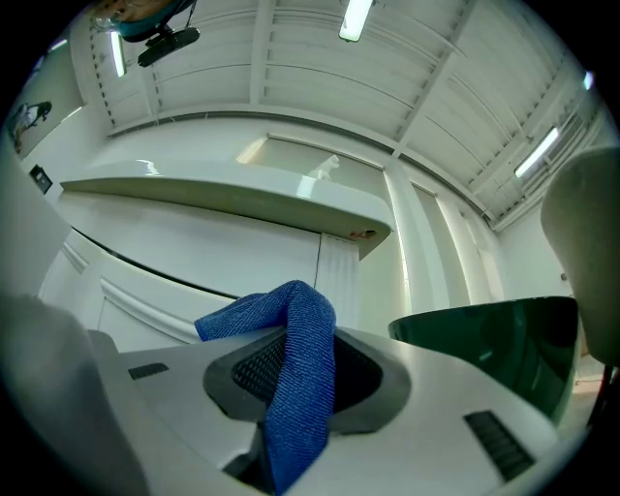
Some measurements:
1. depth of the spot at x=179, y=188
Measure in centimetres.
approximately 12.9 centimetres
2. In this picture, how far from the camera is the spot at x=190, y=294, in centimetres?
approximately 10.8 centimetres
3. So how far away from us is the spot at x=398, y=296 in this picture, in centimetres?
approximately 88.7 centimetres
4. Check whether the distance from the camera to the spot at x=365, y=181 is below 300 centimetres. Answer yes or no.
yes
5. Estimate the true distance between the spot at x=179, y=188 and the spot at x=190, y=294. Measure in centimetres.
approximately 12.2 centimetres
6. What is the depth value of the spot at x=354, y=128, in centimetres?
approximately 135.8 centimetres
